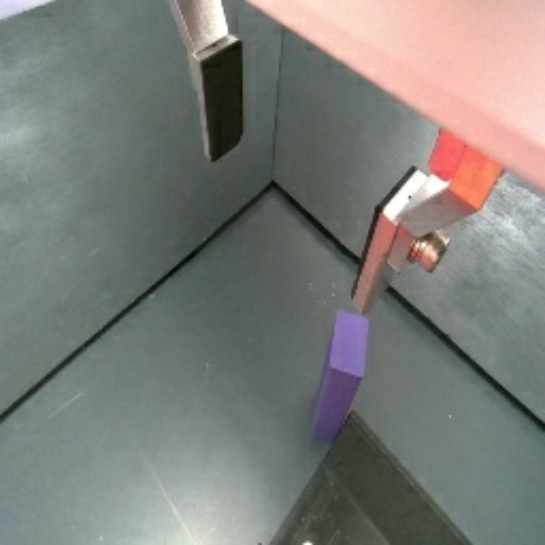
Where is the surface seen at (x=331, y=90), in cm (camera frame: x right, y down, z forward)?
(6.5, -13.8, 33.1)

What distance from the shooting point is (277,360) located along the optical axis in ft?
1.022

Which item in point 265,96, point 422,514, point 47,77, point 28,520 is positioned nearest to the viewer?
point 422,514

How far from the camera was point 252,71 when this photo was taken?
368 millimetres

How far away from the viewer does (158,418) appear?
286 mm

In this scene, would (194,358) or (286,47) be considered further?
(286,47)

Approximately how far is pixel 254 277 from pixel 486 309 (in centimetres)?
21.9

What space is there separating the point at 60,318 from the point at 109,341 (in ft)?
0.147

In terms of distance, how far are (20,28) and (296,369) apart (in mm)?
322

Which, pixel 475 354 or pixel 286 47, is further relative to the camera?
pixel 286 47

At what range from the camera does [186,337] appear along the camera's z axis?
0.322 metres

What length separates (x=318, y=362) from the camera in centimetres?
31.1

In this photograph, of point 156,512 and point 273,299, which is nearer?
point 156,512

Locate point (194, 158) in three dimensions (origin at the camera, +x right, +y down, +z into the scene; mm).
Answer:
(-77, -94, 358)

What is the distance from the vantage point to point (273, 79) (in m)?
0.383

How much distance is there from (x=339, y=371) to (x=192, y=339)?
0.546 ft

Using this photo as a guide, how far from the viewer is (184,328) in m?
0.326

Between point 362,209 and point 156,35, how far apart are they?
0.814 ft

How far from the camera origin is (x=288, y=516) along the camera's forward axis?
0.247 meters

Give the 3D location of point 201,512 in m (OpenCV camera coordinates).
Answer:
(-0.050, 0.136, 0.253)

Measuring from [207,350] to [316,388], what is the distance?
0.342 ft

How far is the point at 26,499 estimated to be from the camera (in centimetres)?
25.6

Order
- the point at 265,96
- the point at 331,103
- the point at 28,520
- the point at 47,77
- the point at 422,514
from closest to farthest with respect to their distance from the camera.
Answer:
the point at 422,514 → the point at 28,520 → the point at 47,77 → the point at 331,103 → the point at 265,96
